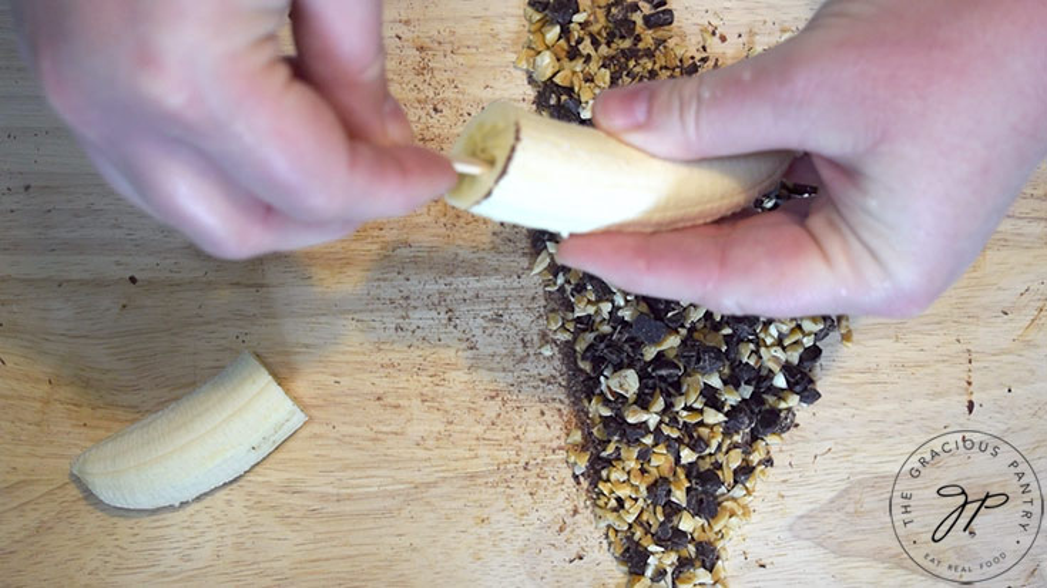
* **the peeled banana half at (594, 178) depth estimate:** 31cm
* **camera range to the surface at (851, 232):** 33cm
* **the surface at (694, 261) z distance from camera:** 34cm
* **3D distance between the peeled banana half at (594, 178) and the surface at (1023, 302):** 20cm
